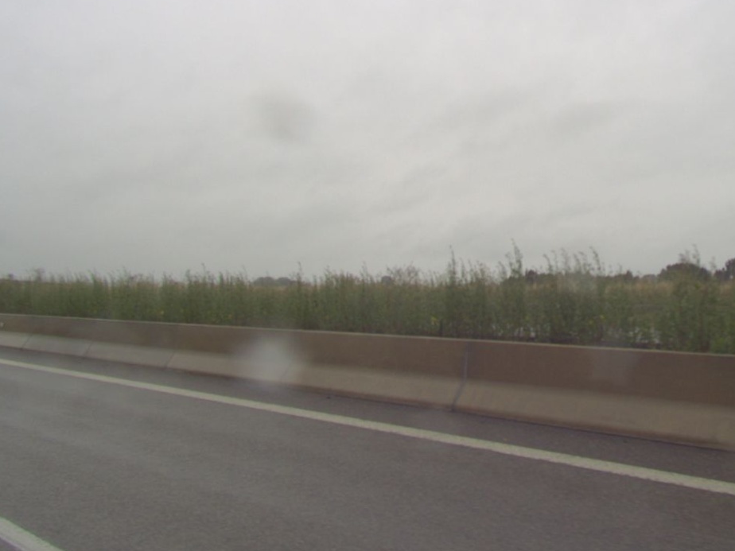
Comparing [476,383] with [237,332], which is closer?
[476,383]

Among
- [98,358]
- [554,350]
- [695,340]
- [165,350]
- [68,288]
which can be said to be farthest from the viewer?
[68,288]

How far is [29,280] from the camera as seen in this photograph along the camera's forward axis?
23.9 metres

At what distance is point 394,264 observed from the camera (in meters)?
11.3

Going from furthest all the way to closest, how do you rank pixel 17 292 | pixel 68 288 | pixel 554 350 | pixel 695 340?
pixel 17 292
pixel 68 288
pixel 554 350
pixel 695 340

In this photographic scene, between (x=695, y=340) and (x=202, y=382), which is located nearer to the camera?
(x=695, y=340)

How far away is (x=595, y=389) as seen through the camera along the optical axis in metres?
7.71

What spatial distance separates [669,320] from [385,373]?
3.69 m

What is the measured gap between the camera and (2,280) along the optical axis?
2448 centimetres

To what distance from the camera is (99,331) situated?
17.1 metres

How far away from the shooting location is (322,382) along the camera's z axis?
11063mm

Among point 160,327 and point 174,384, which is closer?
point 174,384

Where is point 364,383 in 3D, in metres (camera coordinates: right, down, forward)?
(0.00, 1.35, 10.40)

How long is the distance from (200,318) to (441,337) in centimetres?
647

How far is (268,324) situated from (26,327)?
30.3 feet

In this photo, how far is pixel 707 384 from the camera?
677 centimetres

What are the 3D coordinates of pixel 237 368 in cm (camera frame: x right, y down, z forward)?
(-194, 140, 1281)

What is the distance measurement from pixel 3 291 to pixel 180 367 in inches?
468

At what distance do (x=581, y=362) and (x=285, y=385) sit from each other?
5.02 m

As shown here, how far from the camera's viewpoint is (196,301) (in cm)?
1577

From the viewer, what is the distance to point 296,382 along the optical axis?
11.5 meters

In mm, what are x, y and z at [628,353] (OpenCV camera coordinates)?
(2899, 841, 8470)

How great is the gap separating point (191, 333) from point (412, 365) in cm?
555
